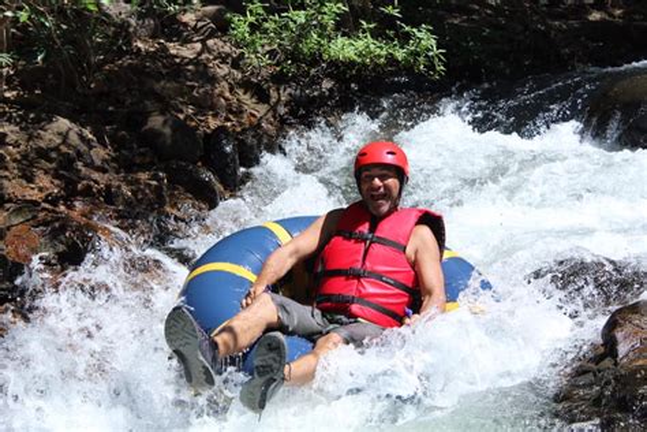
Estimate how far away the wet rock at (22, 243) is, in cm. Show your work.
Endpoints: (23, 223), (23, 263)
Real size ≈ 24.7 cm
Size in pixels = 263 - 223 = 40 px
Focal length ≈ 840 px
Distance = focal length · real size / size in pixels = 840 · 24.7 / 40 = 518.7 cm
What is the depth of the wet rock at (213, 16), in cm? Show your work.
Endpoints: (200, 18), (228, 18)
Real size ≈ 29.5 cm
Size in pixels = 228 - 200 = 28 px
Distance = focal length · real size / size in pixels = 840 · 29.5 / 28 = 885.0 cm
